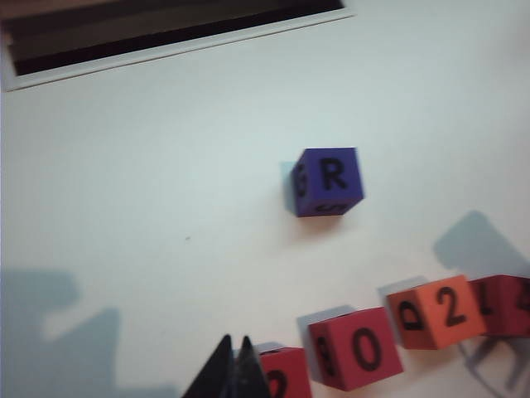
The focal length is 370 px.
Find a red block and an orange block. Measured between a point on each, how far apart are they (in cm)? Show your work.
Red block: at (354, 343), depth ≈ 29.0 cm
Orange block: at (436, 314), depth ≈ 31.2 cm
Gap in the image plane ≈ 7.5 cm
Depth gap = 31.2 − 29.0 = 2.2 cm
Straight-line distance = √(gap in the image plane² + depth gap²) = √(7.5² + 2.2²) = 7.8 cm
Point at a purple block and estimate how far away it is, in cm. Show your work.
Location: (326, 177)
Opposite edges: (292, 183), (360, 179)
Apparent size = √((360 − 292)² + (183 − 179)²) = 68 px
Physical size ≈ 6.6 cm
Distance from the camera = focal length × physical size ÷ apparent size = 370 × 6.6 ÷ 68 = 35.9 cm
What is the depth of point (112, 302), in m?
0.311
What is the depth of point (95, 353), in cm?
29.6
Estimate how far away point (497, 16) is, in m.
0.532
